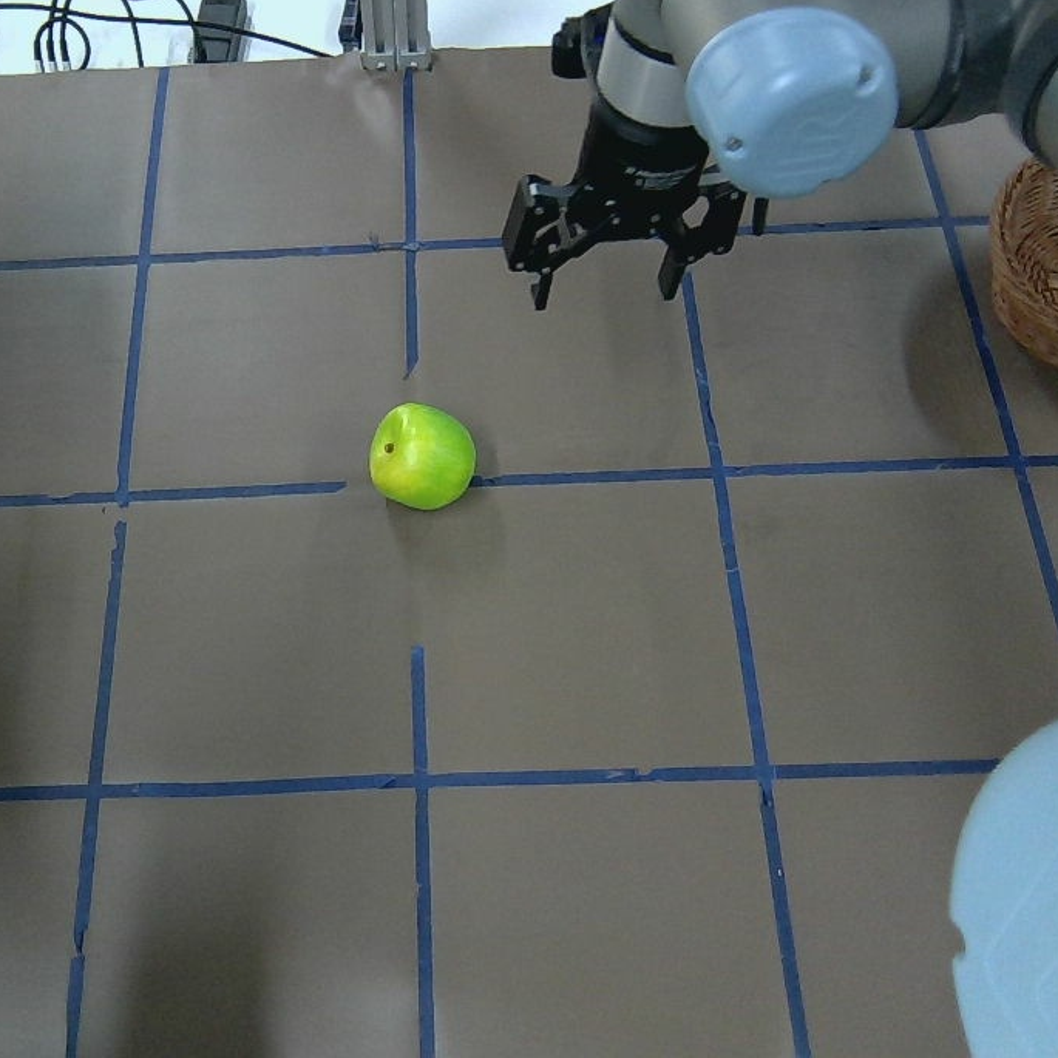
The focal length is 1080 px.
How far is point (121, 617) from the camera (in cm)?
85.2
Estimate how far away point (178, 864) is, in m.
0.770
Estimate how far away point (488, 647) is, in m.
0.827
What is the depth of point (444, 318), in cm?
94.6
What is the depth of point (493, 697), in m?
0.806
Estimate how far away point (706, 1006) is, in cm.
71.5
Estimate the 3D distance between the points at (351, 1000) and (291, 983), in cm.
4.4
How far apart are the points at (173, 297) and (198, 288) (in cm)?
2.4
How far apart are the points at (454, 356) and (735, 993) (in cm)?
53.2
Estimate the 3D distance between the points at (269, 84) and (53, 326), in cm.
33.8
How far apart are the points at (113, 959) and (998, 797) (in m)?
0.647
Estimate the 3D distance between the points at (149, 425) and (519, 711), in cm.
39.1
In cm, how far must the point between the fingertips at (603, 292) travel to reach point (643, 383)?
17.0
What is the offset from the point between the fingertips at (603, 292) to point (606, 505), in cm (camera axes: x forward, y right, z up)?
10.5, 2.3, -15.1
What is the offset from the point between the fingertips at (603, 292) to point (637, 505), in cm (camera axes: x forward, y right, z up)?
10.3, 4.8, -15.1
